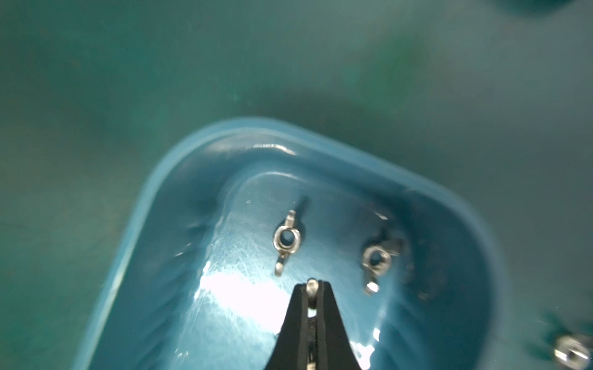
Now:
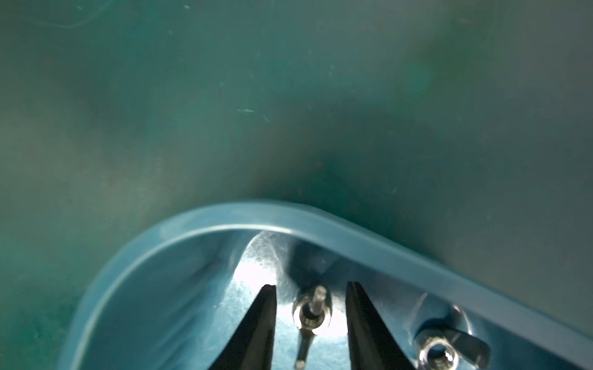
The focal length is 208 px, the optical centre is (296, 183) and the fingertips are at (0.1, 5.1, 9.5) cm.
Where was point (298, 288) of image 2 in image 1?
[276, 224]
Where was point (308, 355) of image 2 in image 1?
[284, 273]
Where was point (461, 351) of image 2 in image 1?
[388, 248]
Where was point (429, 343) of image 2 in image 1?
[369, 253]
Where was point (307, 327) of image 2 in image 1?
[283, 249]
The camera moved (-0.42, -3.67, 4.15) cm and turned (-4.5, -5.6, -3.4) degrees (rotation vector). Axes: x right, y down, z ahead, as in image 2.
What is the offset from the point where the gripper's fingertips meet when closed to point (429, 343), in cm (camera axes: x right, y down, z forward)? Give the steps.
Match in image 1: (369, 253)
Lens distortion: small
Without the rotation = (369, 253) rotated by (4.5, 5.6, 3.4) degrees = (387, 242)
Shift in y = 242 - 343 = -101 px
Pixels from centre = 242 - 183 = 59 px
Depth = (focal length · move down - pixels from centre · move ahead) / shift = (208 · (-3.67) - 59 · 4.15) / (-101) = (-763.36 - 244.85) / (-101) = -1008.21 / (-101) = 10.0 cm
Right of the camera ≈ 6.4 cm
Down from the camera ≈ 7.2 cm
From the fingertips = (right, down, depth) - fingertips = (6.4, 7.2, 10.0) - (0.1, 5.1, 9.5) = (6.3, 2.1, 0.5) cm
If I closed now, would that point be between the fingertips? no
